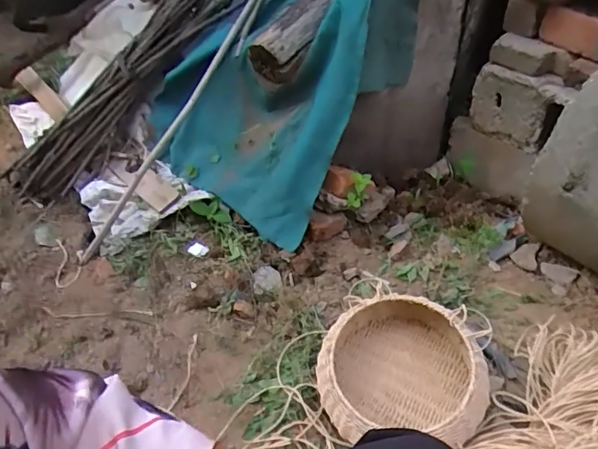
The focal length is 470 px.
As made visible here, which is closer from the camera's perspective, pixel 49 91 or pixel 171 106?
pixel 171 106

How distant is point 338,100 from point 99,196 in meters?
0.80

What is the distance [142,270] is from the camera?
4.127 feet

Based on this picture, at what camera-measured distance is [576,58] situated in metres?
1.16

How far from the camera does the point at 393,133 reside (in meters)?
1.36

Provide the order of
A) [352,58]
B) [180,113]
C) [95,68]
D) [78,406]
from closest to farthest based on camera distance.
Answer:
[78,406] → [352,58] → [180,113] → [95,68]

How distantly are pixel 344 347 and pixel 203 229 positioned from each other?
0.56m

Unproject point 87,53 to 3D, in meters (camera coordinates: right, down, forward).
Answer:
(-0.820, -0.664, 1.818)

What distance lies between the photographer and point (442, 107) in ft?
4.62

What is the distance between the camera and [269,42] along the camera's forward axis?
4.041 feet

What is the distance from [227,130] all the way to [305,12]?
383mm

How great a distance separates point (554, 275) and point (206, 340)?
2.890 ft

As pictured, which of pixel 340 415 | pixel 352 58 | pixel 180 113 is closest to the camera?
pixel 340 415

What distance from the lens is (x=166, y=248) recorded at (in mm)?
1285

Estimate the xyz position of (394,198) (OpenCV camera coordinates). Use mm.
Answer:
(293, -79, 1431)

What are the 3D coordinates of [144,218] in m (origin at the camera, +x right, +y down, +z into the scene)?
(-0.440, -0.018, 1.328)

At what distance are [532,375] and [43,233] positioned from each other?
1330 millimetres

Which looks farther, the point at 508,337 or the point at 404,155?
the point at 404,155

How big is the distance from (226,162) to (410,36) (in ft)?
2.02

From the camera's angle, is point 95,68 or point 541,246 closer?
point 541,246

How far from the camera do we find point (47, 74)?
2377 mm

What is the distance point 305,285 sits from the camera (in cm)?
117.8

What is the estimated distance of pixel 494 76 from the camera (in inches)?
51.10
